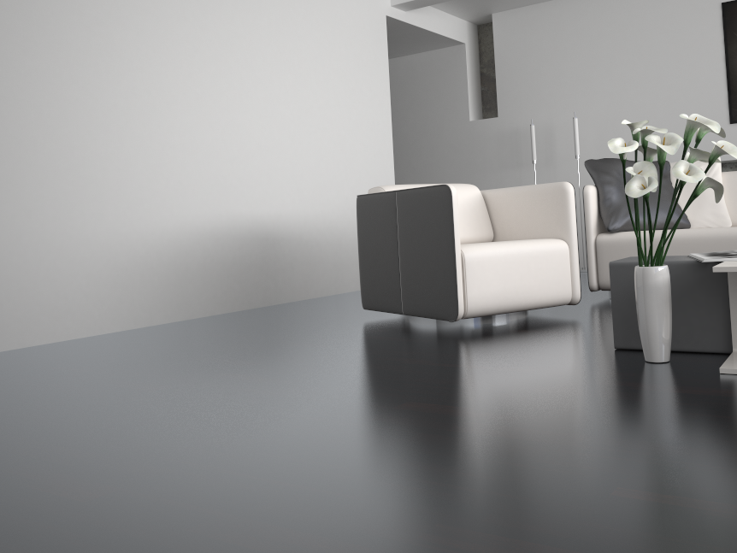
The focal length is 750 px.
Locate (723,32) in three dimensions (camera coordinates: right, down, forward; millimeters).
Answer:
(2912, -1988, 5911)

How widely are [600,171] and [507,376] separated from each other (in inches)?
91.7

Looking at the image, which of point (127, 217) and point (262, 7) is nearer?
point (127, 217)

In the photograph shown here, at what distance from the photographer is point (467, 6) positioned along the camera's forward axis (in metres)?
6.81

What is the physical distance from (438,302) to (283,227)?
6.53ft

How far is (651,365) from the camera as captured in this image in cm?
241

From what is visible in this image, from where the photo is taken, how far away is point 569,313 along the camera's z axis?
3793mm

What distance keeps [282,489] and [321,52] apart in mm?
4501

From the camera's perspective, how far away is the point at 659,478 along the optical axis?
1.41 m

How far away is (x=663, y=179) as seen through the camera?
436 centimetres

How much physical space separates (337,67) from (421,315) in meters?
2.76

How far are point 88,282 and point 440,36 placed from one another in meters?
4.34

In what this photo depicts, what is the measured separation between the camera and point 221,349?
129 inches

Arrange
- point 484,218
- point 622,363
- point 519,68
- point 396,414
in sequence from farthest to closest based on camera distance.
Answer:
1. point 519,68
2. point 484,218
3. point 622,363
4. point 396,414

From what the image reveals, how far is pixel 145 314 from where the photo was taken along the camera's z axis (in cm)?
425

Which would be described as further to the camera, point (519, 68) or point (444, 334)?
point (519, 68)

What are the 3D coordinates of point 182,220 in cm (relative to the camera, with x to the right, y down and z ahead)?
(-109, -33, 445)

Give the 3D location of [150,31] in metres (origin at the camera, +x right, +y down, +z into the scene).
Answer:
(-1.25, -1.41, 4.24)

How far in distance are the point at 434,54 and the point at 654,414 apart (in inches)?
246

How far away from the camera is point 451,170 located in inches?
296

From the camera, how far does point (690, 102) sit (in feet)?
20.1

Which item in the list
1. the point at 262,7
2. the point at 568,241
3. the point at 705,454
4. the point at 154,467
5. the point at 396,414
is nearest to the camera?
the point at 705,454

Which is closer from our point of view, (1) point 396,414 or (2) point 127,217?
(1) point 396,414
